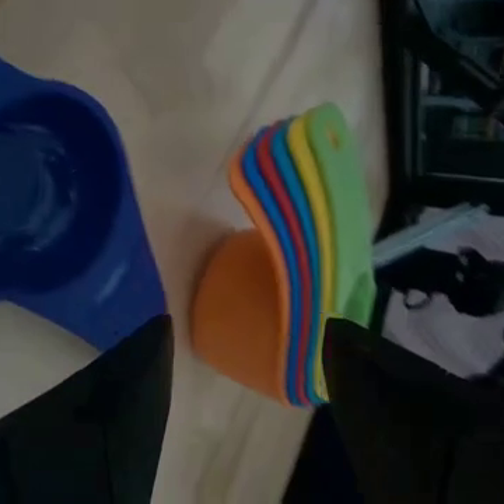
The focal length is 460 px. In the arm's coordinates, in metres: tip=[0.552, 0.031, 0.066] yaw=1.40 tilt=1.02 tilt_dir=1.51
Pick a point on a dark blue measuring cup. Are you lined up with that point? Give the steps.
Dark blue measuring cup: at (34, 210)
Going straight down, the gripper lands at: (101, 298)
Gap right in the image ~ -0.012 m
Gap up in the image ~ 0.027 m
Image right, in the arm's axes = (cos(yaw), sin(yaw)) = (cos(1.40), sin(1.40)) = (0.170, 0.985)
Image up, in the arm's axes = (-sin(yaw), cos(yaw)) = (-0.985, 0.170)
Move = gap right * image right + gap up * image up = -0.012 * (0.170, 0.985) + 0.027 * (-0.985, 0.170) = (-0.029, -0.007) m
New position = tip + move = (0.552, 0.031) + (-0.029, -0.007) = (0.523, 0.024) m
Length of the move = sqrt((-0.029)**2 + (-0.007)**2) = 0.030 m
Lined up (within 0.02 m)? 0.030 >= 0.02, so no
